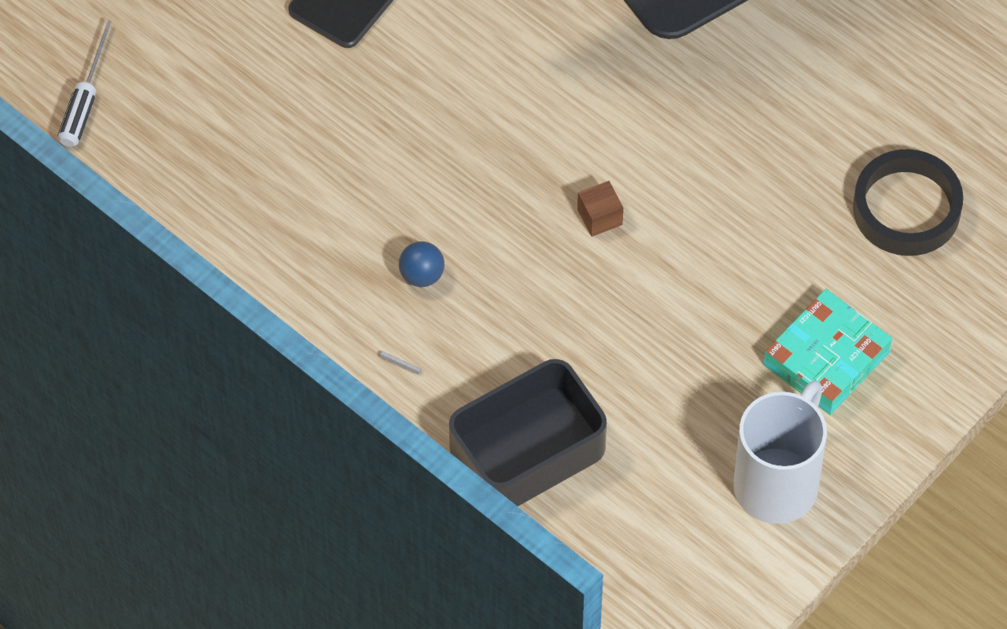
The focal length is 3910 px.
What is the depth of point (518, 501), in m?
3.280
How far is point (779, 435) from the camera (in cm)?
328.8
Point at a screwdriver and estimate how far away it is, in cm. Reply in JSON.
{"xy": [80, 104], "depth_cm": 345.7}
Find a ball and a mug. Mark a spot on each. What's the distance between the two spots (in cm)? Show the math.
Ball: at (421, 264), depth ≈ 335.9 cm
Mug: at (780, 455), depth ≈ 330.6 cm
Difference across the image ≈ 34.5 cm
Depth difference = 335.9 − 330.6 = 5.3 cm
Distance = √(difference across the image² + depth difference²) = √(34.5² + 5.3²) = 34.9 cm
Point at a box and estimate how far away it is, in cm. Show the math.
Location: (828, 350)
Edges: (794, 387), (861, 315)
Span in pixels = √((861 − 794)² + (387 − 315)²) = 98 px
Physical span ≈ 8.6 cm
Depth = focal length × physical span ÷ span in pixels = 3910 × 8.6 ÷ 98 = 343.1 cm
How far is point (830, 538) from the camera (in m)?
3.273
